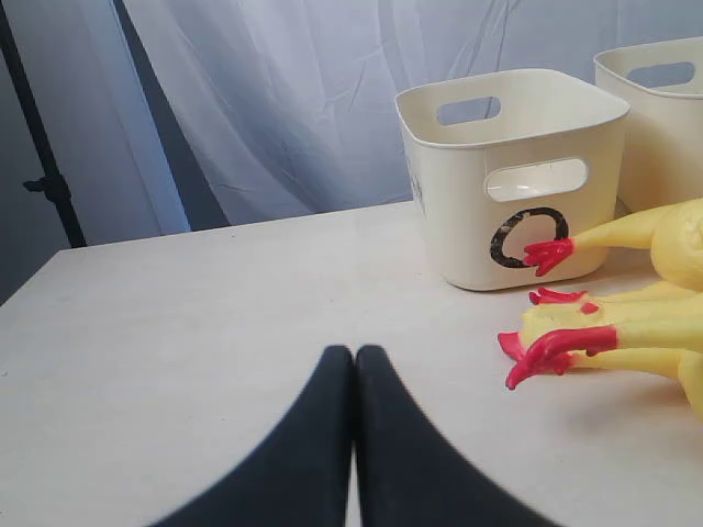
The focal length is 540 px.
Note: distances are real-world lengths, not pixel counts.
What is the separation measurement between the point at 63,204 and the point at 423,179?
0.600 metres

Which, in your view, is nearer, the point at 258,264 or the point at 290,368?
the point at 290,368

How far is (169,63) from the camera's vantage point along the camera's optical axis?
0.844 meters

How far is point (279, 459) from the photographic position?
2.90 inches

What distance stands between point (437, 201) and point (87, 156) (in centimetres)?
75.7

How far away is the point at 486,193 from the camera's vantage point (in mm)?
438

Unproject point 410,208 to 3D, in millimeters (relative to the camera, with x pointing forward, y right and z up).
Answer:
(670, 75, 39)

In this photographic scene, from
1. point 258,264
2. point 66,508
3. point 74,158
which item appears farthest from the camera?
point 74,158

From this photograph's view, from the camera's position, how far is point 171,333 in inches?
20.14

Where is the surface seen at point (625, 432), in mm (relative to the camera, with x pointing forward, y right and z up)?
(331, 167, -117)

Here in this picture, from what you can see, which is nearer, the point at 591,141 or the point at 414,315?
the point at 591,141

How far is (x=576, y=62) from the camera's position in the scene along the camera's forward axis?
747 mm

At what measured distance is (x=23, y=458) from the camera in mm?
397

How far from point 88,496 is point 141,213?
72.6 cm

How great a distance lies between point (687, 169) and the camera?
461mm

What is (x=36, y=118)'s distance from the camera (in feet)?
2.438

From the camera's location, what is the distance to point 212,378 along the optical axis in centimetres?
44.3

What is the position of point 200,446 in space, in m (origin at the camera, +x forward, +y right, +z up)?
(0.380, -0.104, -0.145)

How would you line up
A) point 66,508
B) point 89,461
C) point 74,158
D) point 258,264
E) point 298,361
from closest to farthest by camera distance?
1. point 66,508
2. point 89,461
3. point 298,361
4. point 258,264
5. point 74,158

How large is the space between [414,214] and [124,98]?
0.558 metres

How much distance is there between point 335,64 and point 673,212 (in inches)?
20.28

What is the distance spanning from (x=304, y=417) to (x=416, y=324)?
38.2 centimetres

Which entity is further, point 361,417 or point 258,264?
point 258,264
